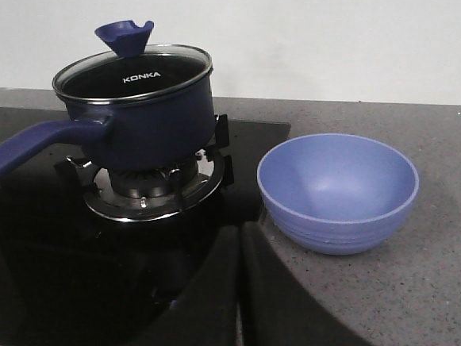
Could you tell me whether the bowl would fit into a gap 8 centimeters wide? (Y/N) N
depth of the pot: 37.4 centimeters
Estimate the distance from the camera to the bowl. 43.6 centimeters
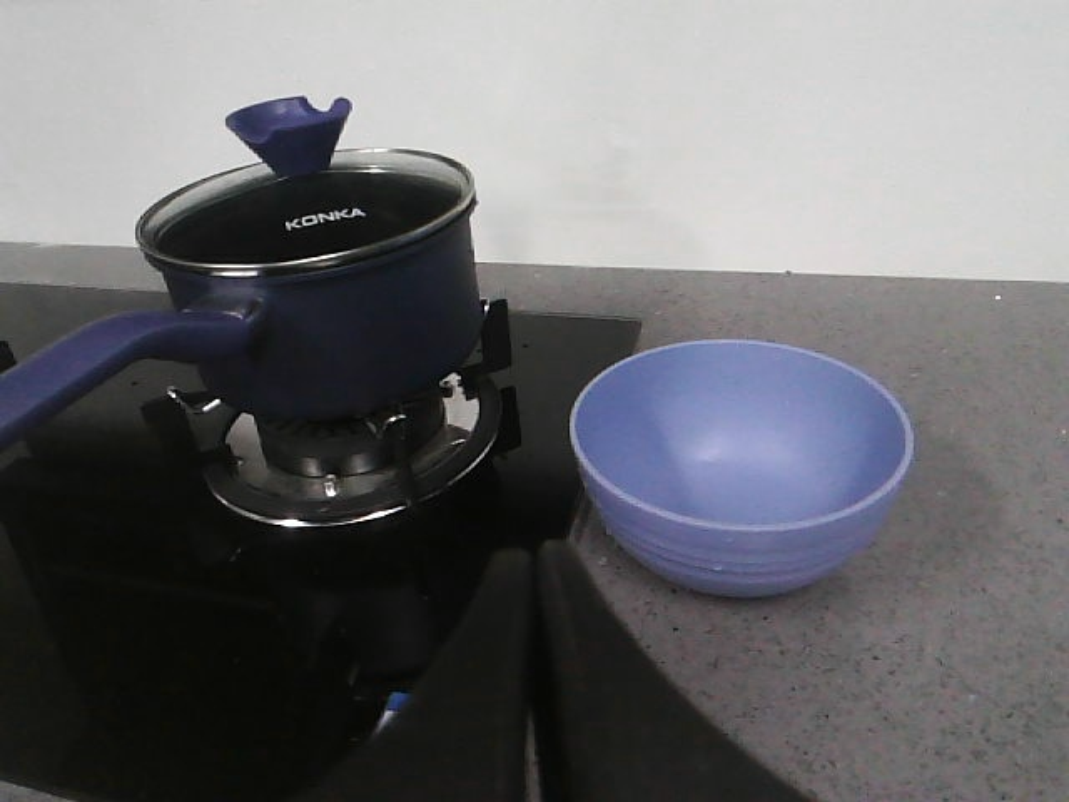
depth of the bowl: 43.5 centimeters
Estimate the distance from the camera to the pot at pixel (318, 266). 36.4 centimeters
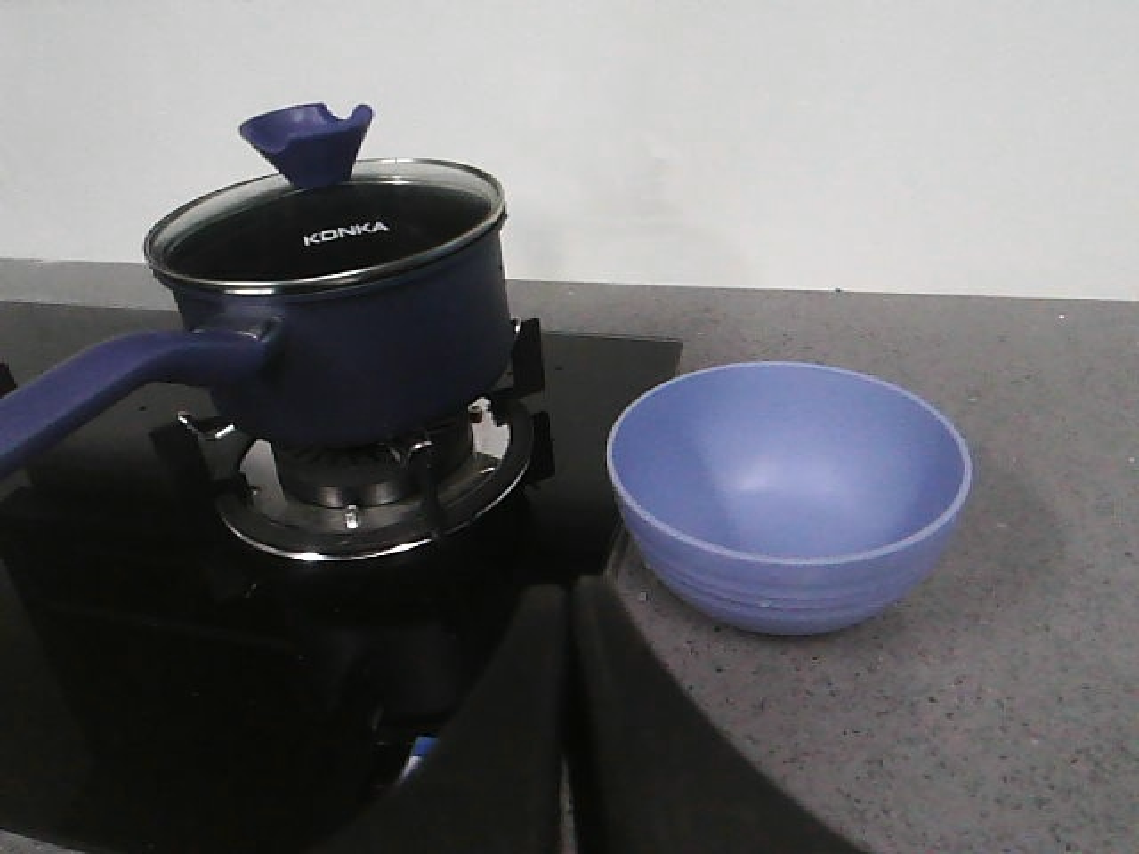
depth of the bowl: 43.5 centimeters
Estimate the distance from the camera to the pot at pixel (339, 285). 36.4 centimeters
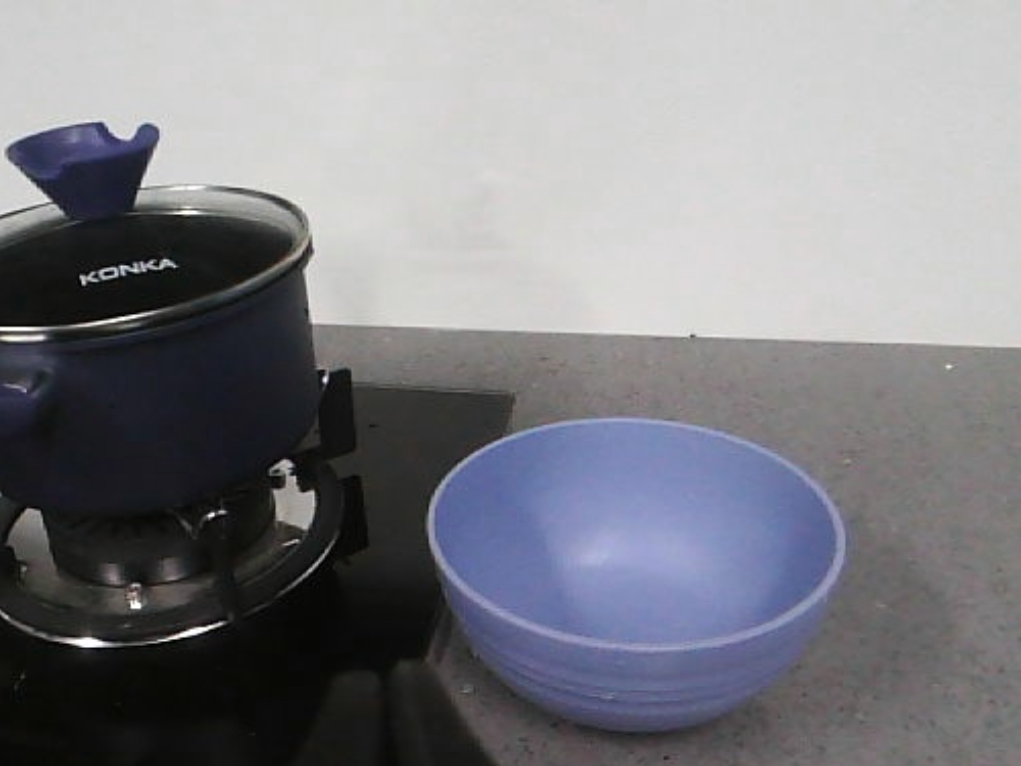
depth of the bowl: 43.6 centimeters
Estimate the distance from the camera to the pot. 36.6 centimeters
